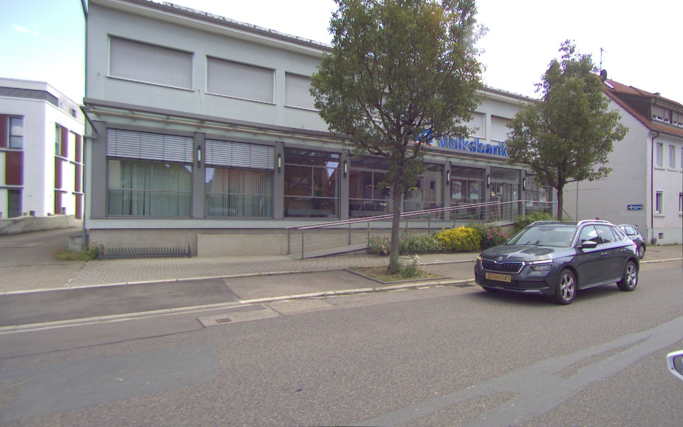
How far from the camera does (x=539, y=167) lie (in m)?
13.4

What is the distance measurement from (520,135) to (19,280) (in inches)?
615

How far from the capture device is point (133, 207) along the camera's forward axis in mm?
11786

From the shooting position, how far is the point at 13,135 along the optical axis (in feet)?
97.2

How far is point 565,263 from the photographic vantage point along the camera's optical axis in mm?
6719

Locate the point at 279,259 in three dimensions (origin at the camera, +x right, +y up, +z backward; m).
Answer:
(-2.05, -1.34, -11.18)

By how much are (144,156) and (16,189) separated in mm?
33322

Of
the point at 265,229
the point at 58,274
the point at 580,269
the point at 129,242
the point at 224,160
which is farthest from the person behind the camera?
the point at 265,229

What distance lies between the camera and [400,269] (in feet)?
31.8

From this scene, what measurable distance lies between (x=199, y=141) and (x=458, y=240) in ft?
35.5

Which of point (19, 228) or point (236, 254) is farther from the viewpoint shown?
point (19, 228)

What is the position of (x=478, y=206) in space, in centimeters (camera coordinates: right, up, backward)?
(751, 50, -1951)

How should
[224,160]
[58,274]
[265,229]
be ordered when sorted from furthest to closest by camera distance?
[265,229]
[224,160]
[58,274]

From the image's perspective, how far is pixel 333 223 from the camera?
15.0 metres

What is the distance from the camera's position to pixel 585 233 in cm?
721

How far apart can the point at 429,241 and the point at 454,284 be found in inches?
230

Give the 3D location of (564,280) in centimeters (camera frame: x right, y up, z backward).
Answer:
(417, -117, -663)

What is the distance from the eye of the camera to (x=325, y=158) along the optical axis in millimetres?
17990

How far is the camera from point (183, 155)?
12237 mm

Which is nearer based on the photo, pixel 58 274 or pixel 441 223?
pixel 58 274

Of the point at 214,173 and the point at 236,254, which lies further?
the point at 214,173

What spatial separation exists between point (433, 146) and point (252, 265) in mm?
8783

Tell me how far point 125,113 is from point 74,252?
14.2 ft
